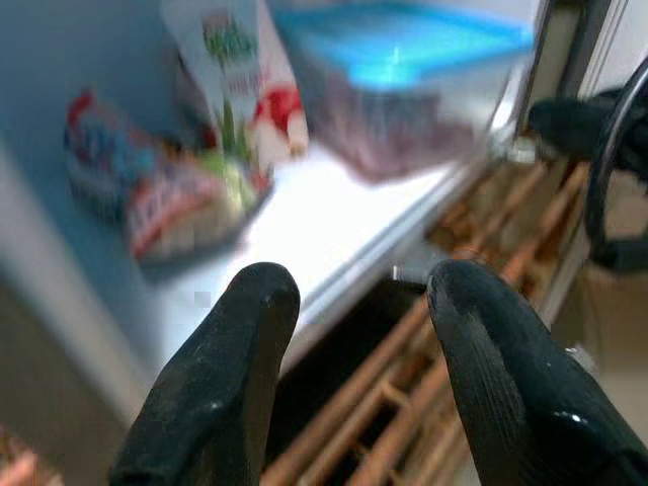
Tell me how far into the scene point column 143, row 147 sits, measured from the camera. Tell me briefly. Answer: Roughly 22.6 centimeters.
Measure point column 143, row 147 to point column 504, row 54, straight line. Tell me briefly. Answer: Roughly 21.7 centimeters in a straight line.
please estimate depth for point column 251, row 173
Tell me briefly. Answer: Somewhere near 25.1 centimeters.
What depth does the camera see point column 268, row 161 at? Tell me briefly. Answer: About 28.3 centimeters from the camera.
Which is nearest the camera out of point column 181, row 129 and point column 218, row 207? Tell me briefly. Answer: Point column 218, row 207 is in front.
In this picture, how far from the camera is point column 160, row 258? Tell me briefly. Answer: Looks like 21.6 centimeters.
camera to point column 504, row 54 distance pls
Tell me briefly. Answer: Roughly 24.4 centimeters.
Between point column 218, row 207 and point column 268, row 161, what's the distance? Tell me briefly. Answer: Roughly 8.0 centimeters in a straight line.
